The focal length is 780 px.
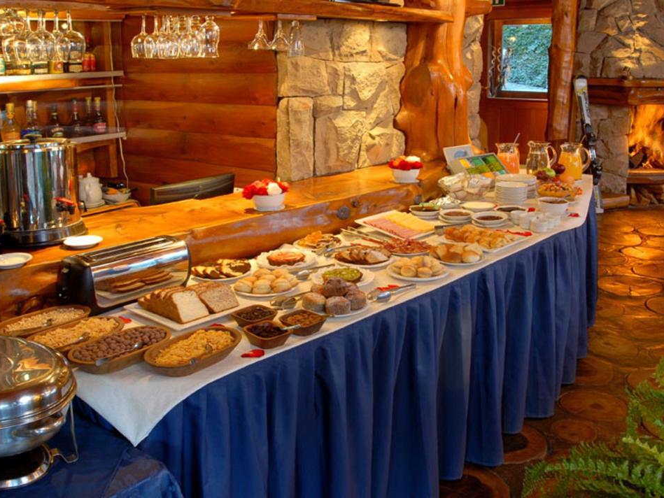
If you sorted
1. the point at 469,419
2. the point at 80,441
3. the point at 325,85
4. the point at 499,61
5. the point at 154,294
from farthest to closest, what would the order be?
the point at 499,61 > the point at 325,85 > the point at 469,419 > the point at 154,294 > the point at 80,441

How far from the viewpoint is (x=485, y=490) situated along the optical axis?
3.07 m

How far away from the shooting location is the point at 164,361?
7.18 ft

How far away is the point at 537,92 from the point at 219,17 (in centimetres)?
700

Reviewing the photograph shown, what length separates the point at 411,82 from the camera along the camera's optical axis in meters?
4.95

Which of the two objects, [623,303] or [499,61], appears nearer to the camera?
[623,303]

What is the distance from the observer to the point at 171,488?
1924 millimetres

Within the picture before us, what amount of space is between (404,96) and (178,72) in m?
1.42

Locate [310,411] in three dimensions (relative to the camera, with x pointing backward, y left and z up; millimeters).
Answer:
(-2436, 67, -506)

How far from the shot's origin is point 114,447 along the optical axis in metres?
2.03

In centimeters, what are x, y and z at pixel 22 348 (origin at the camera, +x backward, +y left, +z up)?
(-201, 78, -25)

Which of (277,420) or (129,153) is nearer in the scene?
(277,420)

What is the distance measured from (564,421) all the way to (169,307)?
2055 mm

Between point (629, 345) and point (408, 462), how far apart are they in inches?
88.6

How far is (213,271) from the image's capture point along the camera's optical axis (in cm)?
303

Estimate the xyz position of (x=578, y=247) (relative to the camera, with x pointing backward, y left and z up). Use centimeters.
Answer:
(-410, -130, 1)

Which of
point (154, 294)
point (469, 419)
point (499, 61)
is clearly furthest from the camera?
point (499, 61)

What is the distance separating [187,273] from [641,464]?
2011 millimetres

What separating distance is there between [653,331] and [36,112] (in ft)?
13.4

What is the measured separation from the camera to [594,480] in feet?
3.84

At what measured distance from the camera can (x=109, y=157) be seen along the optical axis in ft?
17.6

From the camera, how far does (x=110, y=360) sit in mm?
2182
